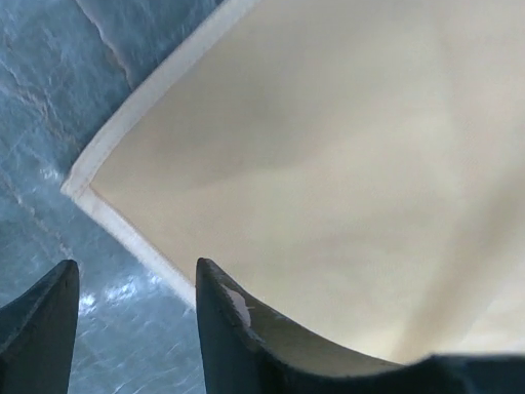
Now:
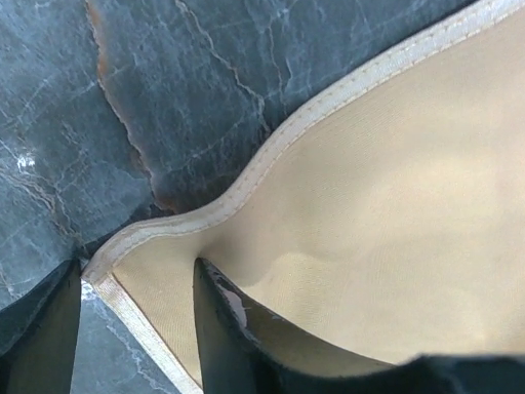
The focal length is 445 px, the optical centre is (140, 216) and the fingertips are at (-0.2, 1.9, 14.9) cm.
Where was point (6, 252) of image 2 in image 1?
[12, 163]
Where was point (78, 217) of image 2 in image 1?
[69, 120]
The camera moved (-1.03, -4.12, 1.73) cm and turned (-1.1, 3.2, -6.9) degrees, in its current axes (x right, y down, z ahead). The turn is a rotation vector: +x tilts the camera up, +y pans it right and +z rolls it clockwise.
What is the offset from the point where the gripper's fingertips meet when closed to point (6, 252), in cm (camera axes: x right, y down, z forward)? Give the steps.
In image 1: (12, 163)
Lens distortion: small
Without the rotation = (12, 163) rotated by (1.1, -3.2, 6.9) degrees = (-8, 136)
Disparity in y = 136 - 252 = -116 px
Pixels from centre = 136 - 216 = -80 px
Depth = (focal length · move down - pixels from centre · move ahead) / disparity = (445 · (-4.12) - (-80) · 1.73) / (-116) = (-1833.4 - (-138.4)) / (-116) = -1695 / (-116) = 14.6 cm
Right of the camera = (x - centre x) · depth / focal length = (6 - 140) · 14.6 / 445 = -4.4 cm
Down from the camera = (y - centre y) · depth / focal length = (252 - 216) · 14.6 / 445 = 1.2 cm
Offset = (right, down, depth) - fingertips = (-4.4, 1.2, 14.6) - (-0.2, 1.9, 14.9) = (-4.2, -0.7, -0.3) cm
If I closed now, would that point be between the fingertips? maybe
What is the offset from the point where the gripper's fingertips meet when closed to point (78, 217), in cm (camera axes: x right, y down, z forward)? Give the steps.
In image 1: (69, 120)
Lens distortion: small
Without the rotation = (69, 120) rotated by (1.1, -3.2, 6.9) degrees = (56, 101)
Disparity in y = 101 - 217 = -116 px
Pixels from centre = 101 - 216 = -115 px
Depth = (focal length · move down - pixels from centre · move ahead) / disparity = (445 · (-4.12) - (-115) · 1.73) / (-116) = (-1833.4 - (-198.95)) / (-116) = -1634.45 / (-116) = 14.1 cm
Right of the camera = (x - centre x) · depth / focal length = (78 - 140) · 14.1 / 445 = -2.0 cm
Down from the camera = (y - centre y) · depth / focal length = (217 - 216) · 14.1 / 445 = 0.0 cm
Offset = (right, down, depth) - fingertips = (-2.0, 0.0, 14.1) - (-0.2, 1.9, 14.9) = (-1.8, -1.9, -0.8) cm
If I closed now, would that point be between the fingertips? no
